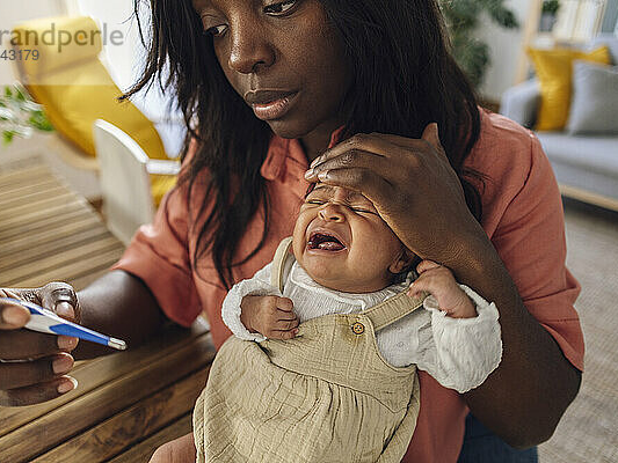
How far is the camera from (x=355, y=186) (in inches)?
26.0

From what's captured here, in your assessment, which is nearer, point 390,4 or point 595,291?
point 390,4

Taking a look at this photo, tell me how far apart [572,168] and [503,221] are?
10.1 ft

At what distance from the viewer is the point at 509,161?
3.07 feet

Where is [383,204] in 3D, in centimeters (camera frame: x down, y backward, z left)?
(-3, -68, -9)

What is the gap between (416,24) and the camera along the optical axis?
0.79 m

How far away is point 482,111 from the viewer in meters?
1.03

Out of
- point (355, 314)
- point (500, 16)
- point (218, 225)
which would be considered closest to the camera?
point (355, 314)

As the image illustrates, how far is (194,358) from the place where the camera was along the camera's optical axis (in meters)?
1.03

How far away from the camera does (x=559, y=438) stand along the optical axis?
1.93 metres

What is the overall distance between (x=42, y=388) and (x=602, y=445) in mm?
1840

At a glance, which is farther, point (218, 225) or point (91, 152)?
point (91, 152)

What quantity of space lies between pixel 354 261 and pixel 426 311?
12 cm

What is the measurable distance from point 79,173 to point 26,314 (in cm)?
388

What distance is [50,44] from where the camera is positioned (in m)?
3.03

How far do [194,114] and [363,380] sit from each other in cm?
61

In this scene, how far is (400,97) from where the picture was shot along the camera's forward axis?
34.0 inches

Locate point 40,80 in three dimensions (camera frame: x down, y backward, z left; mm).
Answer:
(-815, -2991, 1448)

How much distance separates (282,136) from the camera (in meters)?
0.86

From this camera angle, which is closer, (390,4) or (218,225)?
(390,4)

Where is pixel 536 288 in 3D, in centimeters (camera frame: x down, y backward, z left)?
(9, -90, -36)

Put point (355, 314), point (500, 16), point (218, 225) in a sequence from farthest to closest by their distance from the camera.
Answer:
point (500, 16) → point (218, 225) → point (355, 314)

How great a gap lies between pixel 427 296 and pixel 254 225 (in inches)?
15.9
